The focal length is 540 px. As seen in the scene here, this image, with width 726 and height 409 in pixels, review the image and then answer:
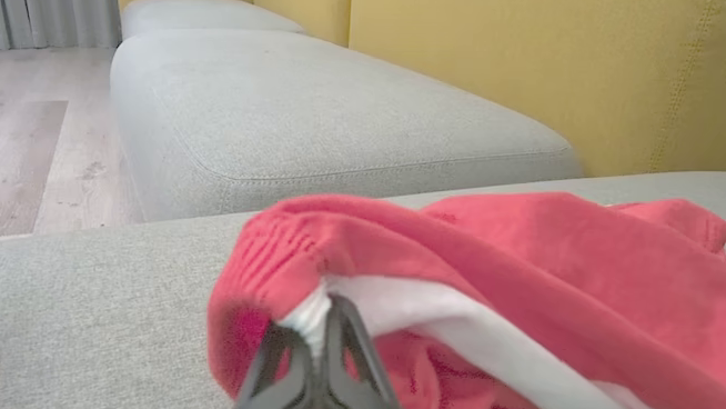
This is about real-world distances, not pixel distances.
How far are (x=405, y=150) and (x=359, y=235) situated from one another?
0.573 meters

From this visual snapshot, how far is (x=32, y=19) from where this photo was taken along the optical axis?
3.115 m

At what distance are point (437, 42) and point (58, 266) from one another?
1.061 metres

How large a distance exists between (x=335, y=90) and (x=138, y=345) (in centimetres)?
64.4

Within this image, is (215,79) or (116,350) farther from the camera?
(215,79)

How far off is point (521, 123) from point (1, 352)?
747 mm

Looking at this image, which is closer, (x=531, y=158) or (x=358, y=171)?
(x=358, y=171)

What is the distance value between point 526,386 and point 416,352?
30mm

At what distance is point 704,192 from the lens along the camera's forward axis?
533 mm

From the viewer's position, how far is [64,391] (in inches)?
8.20

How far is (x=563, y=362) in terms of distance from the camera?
0.140m

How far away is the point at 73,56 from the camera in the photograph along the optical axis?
2.964 metres

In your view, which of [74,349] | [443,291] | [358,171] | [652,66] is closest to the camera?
[443,291]

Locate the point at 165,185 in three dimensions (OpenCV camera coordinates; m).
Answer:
(-0.249, -0.025, 0.675)

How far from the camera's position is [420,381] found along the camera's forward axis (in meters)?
0.135

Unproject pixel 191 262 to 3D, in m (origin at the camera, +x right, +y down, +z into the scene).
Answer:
(-0.103, 0.035, 0.319)

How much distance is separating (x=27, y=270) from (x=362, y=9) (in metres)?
1.443

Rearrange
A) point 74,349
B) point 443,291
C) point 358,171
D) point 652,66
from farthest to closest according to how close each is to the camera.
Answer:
point 652,66
point 358,171
point 74,349
point 443,291

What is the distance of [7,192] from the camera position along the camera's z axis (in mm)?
1286

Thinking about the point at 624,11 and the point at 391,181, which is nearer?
the point at 391,181

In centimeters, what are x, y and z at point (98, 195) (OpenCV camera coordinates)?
(-66.4, -2.6, 131.9)

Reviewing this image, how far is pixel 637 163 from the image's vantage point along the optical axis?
31.52 inches

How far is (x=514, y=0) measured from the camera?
1.009 m
